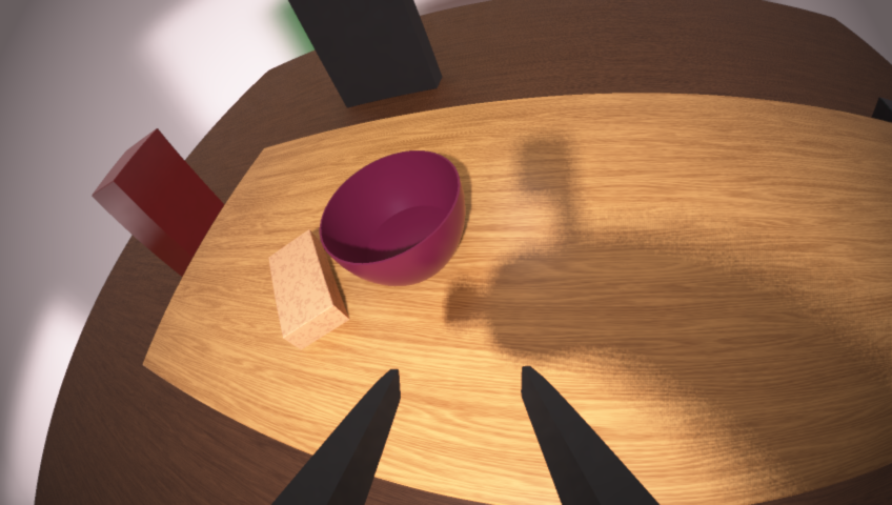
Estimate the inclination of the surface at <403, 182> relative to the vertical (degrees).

17°.

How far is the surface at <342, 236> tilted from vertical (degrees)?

15°.

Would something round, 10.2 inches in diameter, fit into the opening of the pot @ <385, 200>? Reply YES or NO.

NO.

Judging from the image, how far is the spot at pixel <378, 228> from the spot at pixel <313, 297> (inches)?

4.8 inches.

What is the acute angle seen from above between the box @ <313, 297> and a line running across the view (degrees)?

62°.

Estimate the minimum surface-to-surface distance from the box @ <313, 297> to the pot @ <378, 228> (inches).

1.1 inches.

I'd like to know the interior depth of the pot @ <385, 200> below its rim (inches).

2.7 inches.

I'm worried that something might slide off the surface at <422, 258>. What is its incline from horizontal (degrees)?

83°.

